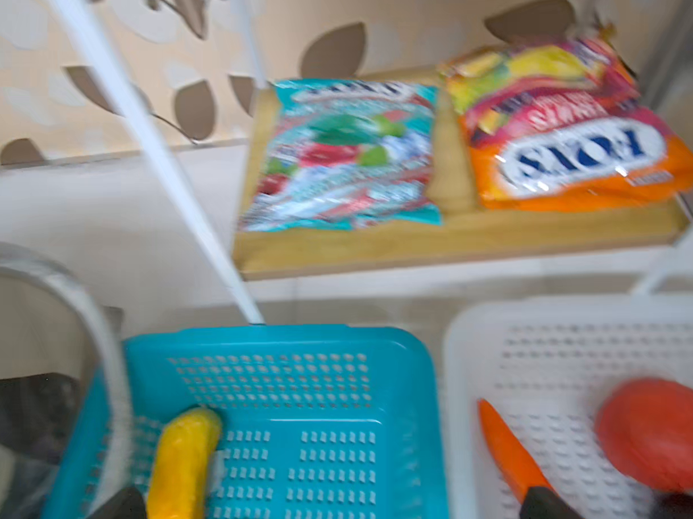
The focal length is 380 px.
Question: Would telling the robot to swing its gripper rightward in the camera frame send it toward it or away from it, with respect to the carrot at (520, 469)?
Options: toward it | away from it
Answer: toward it

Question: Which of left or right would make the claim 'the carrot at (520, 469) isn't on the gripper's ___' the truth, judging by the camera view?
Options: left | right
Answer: left

